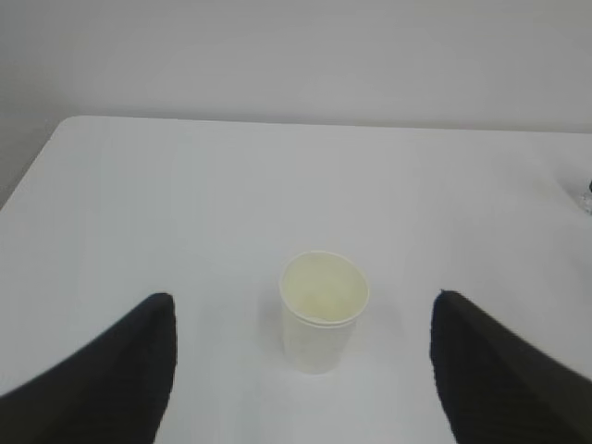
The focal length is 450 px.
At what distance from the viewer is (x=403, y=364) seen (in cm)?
40.7

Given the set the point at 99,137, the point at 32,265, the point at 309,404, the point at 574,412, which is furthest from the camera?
the point at 99,137

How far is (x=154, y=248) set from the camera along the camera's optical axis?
1.622 ft

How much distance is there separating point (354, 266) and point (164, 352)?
0.940 ft

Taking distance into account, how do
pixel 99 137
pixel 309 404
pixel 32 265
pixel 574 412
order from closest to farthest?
1. pixel 574 412
2. pixel 309 404
3. pixel 32 265
4. pixel 99 137

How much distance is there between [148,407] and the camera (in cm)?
9.3

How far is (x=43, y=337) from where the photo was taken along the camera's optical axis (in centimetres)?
40.4

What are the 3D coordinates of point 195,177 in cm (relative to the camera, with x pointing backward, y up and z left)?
(-59.8, 3.9, 13.3)

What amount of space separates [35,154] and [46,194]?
253 millimetres

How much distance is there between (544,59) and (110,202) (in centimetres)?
64.8

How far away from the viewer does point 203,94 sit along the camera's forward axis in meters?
0.70

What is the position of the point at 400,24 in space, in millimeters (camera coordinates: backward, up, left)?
(-641, 255, -146)

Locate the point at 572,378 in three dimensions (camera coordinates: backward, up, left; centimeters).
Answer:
(-7.5, -2.8, -4.5)

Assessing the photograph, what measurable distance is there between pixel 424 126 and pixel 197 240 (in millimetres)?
447

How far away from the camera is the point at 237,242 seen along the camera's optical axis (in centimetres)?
51.0

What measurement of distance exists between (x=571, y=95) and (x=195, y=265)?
2.132 ft

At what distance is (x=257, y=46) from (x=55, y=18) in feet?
0.89

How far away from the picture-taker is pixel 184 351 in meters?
0.40

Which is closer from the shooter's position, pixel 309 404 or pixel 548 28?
pixel 309 404

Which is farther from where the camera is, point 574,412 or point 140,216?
point 140,216

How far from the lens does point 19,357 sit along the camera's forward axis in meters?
0.39

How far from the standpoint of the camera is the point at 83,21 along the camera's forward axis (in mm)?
618

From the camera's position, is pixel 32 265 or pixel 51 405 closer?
pixel 51 405
